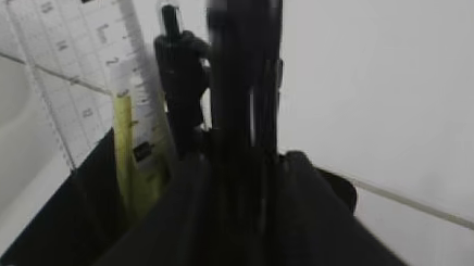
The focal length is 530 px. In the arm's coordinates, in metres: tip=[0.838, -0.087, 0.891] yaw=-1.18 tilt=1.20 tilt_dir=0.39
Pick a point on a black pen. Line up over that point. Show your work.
Black pen: at (182, 77)
Spot straight below the gripper: (241, 168)
Gap right in the picture ≈ -0.016 m
Gap up in the picture ≈ 0.030 m
Picture right, in the arm's axes = (cos(yaw), sin(yaw)) = (cos(-1.18), sin(-1.18)) = (0.381, -0.925)
Picture up, in the arm's axes = (-sin(yaw), cos(yaw)) = (0.925, 0.381)
Move = gap right · picture right + gap up · picture up = -0.016 · (0.381, -0.925) + 0.030 · (0.925, 0.381) = (0.022, 0.026) m
Target = tip + move = (0.838, -0.087) + (0.022, 0.026) = (0.860, -0.061) m
Length of the move = √(0.022² + 0.026²) = 0.034 m
Lined up before the move (within 0.02 m)? 0.034 ≥ 0.02, so no
